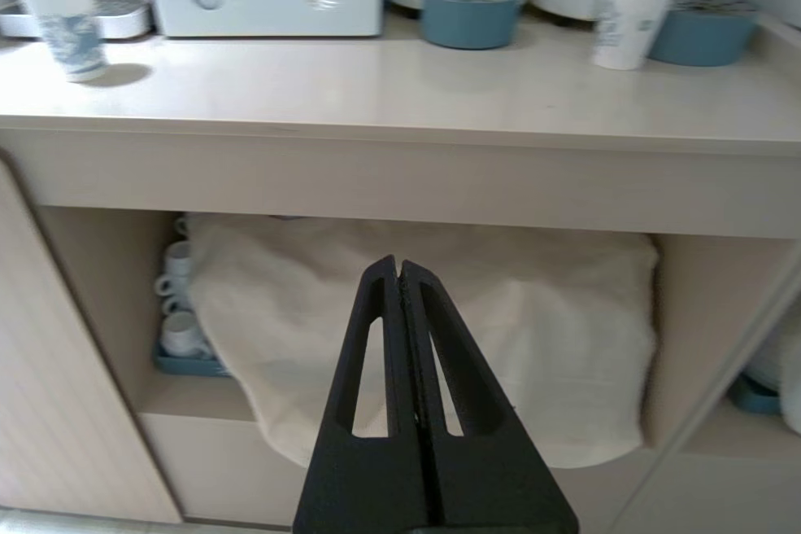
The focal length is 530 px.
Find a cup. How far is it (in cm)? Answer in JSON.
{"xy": [624, 32], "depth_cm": 55.6}
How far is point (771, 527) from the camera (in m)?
0.890
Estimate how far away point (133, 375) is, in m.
0.819
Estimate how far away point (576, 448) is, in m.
0.788
